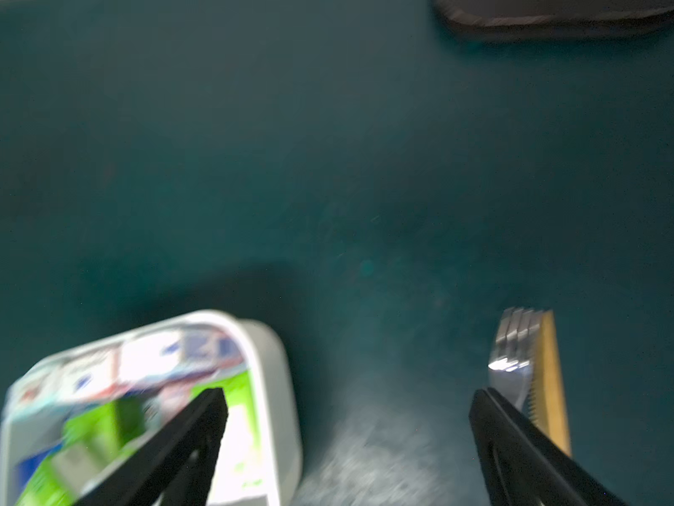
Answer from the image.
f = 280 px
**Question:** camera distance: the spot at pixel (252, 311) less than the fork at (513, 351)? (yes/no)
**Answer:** no

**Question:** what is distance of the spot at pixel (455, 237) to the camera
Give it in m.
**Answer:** That's 0.244 m.

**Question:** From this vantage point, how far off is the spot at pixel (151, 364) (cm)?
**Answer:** I'd estimate 20.4 cm.

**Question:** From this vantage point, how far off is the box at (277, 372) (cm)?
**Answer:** It's about 22.5 cm away.

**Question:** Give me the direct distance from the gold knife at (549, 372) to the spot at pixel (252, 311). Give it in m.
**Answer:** Straight line: 0.248 m.

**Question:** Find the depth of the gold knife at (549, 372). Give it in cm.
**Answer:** Depth: 21.0 cm.

